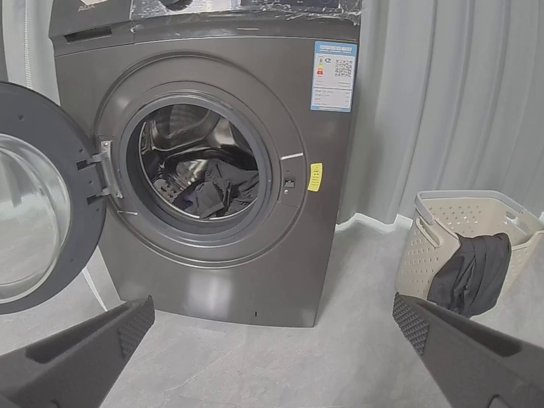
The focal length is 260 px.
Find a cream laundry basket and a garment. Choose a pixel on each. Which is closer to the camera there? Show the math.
Cream laundry basket: at (444, 212), depth ~ 72.1 cm
Garment: at (227, 189), depth ~ 65.0 cm
Compare the depths: 65.0 < 72.1
Closer: garment
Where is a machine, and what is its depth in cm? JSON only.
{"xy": [194, 144], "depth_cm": 77.5}
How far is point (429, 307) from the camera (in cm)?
7.6
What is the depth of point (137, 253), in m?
0.582
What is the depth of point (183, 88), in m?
0.427
